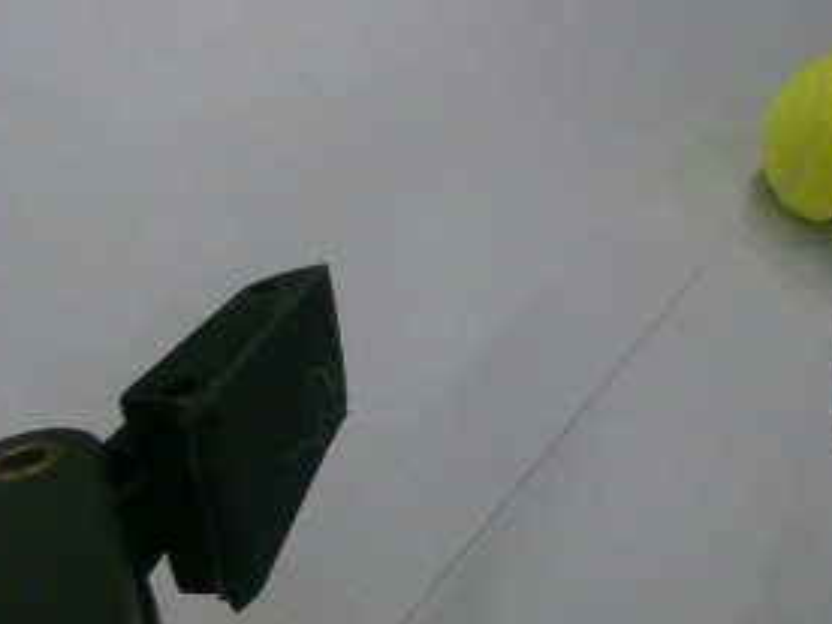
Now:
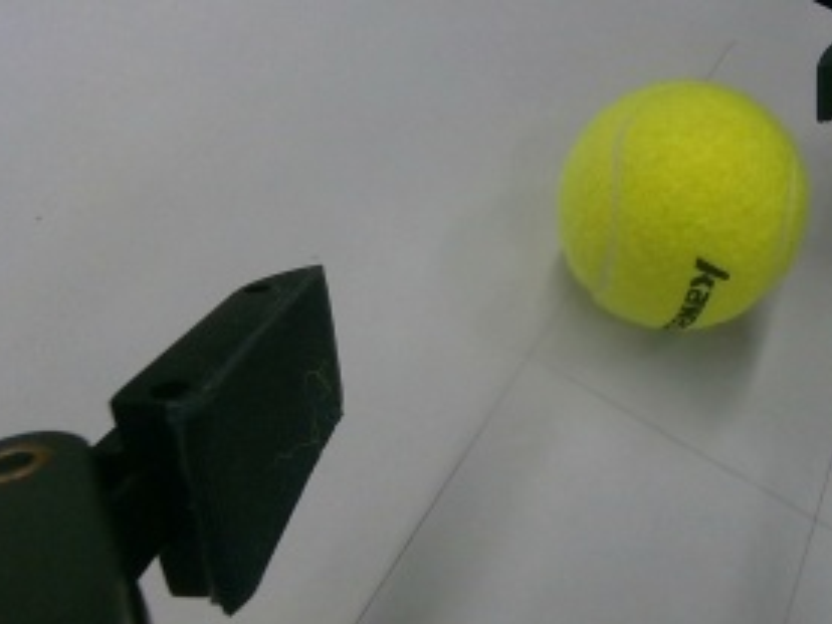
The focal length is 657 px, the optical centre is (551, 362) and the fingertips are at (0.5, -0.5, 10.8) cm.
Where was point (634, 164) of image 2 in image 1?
out of view
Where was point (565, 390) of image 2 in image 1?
[755, 258]
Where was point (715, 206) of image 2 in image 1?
out of view
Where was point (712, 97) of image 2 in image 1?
out of view
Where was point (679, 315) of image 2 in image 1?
out of view
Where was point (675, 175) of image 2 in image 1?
out of view
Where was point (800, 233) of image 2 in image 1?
out of view
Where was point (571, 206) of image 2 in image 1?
[780, 123]
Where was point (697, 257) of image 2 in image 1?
out of view
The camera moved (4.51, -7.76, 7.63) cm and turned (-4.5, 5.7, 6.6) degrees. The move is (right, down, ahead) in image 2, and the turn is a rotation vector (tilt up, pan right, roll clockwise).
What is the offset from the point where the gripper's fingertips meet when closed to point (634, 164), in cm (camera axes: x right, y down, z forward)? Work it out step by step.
Same point in image 1: out of view, so can't triangulate
Depth ≈ 15.4 cm
Right of the camera = (x - centre x) · depth / focal length = (634 - 551) · 15.4 / 657 = 1.9 cm
Down from the camera = (y - centre y) · depth / focal length = (164 - 362) · 15.4 / 657 = -4.6 cm
Offset = (right, down, depth) - fingertips = (1.9, -4.6, 15.4) - (0.5, -0.5, 10.8) = (1.4, -4.1, 4.6) cm
Between the fingers? no
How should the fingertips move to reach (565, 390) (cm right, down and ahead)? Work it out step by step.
Same point in image 1: (755, 258)
Lens distortion: small
With the camera's turn undone = (755, 258) rotated by (4.5, -5.7, -6.6) degrees = (672, 189)
Parallax in y = 189 - 390 = -201 px
Pixels from centre = 189 - 362 = -173 px
Depth = (focal length · move down - pixels from centre · move ahead) / parallax = (657 · (-7.76) - (-173) · 7.63) / (-201) = (-5098.32 - (-1319.99)) / (-201) = -3778.33 / (-201) = 18.8 cm
Right of the camera = (x - centre x) · depth / focal length = (565 - 551) · 18.8 / 657 = 0.4 cm
Down from the camera = (y - centre y) · depth / focal length = (390 - 362) · 18.8 / 657 = 0.8 cm
Offset = (right, down, depth) - fingertips = (0.4, 0.8, 18.8) - (0.5, -0.5, 10.8) = (-0.1, 1.3, 8.0) cm
Between the fingers? no
